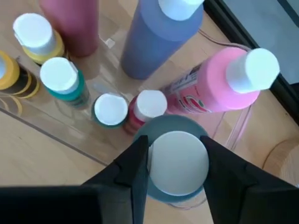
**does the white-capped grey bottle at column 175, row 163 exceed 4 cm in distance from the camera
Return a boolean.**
True

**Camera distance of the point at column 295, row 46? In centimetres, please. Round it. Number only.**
144

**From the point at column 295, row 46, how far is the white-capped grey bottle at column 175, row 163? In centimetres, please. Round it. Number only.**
179

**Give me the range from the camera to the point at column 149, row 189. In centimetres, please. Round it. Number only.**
10

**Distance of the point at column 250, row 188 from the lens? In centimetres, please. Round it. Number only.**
6

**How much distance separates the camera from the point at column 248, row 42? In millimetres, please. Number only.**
307

